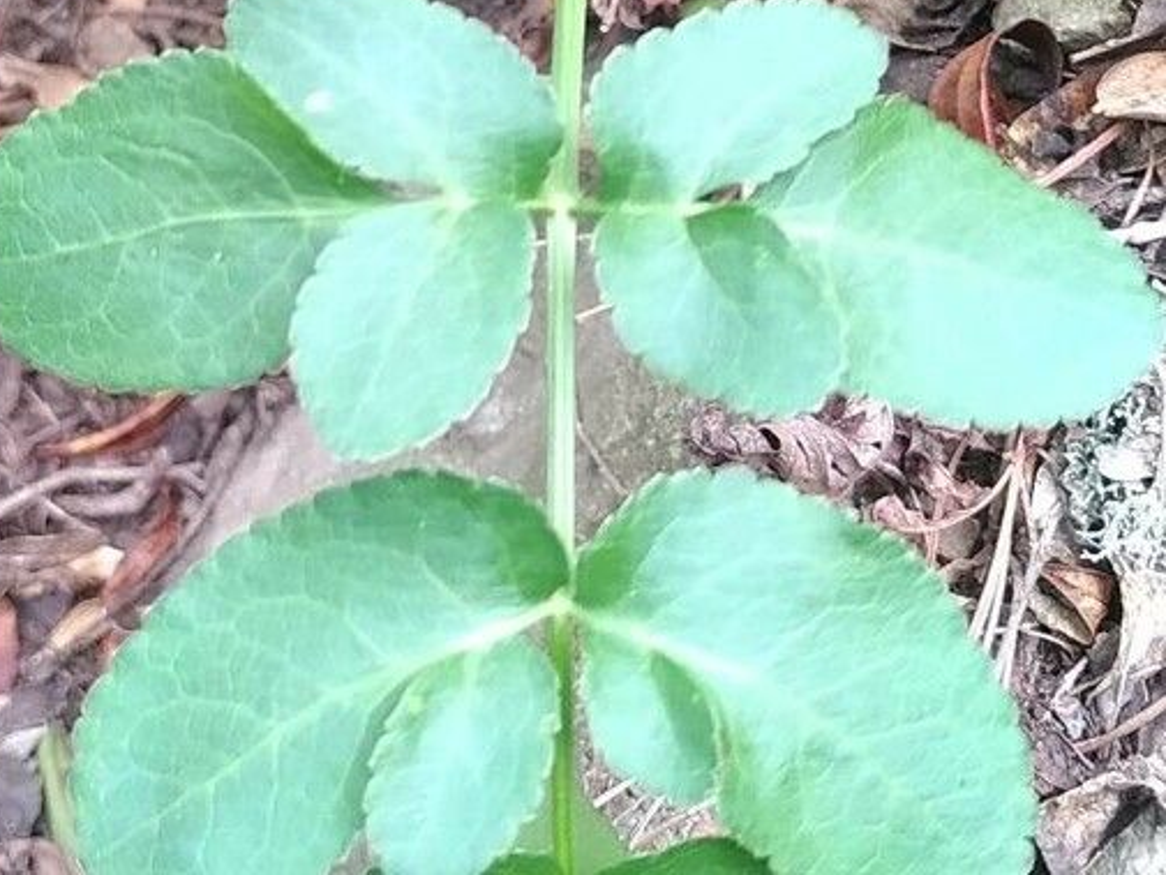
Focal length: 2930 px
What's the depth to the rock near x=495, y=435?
0.44 meters
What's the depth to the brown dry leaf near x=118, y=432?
0.46 meters
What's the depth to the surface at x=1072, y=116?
0.41 meters
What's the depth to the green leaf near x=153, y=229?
0.31 meters
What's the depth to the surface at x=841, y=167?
0.30 meters
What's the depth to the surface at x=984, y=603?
0.39 meters
